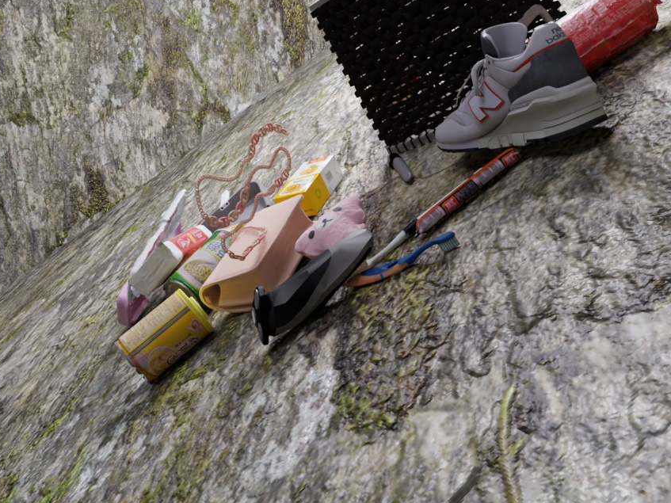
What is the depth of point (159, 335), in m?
0.855
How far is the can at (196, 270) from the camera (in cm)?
101.4
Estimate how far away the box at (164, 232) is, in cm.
116.1
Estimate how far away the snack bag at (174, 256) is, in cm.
109.7
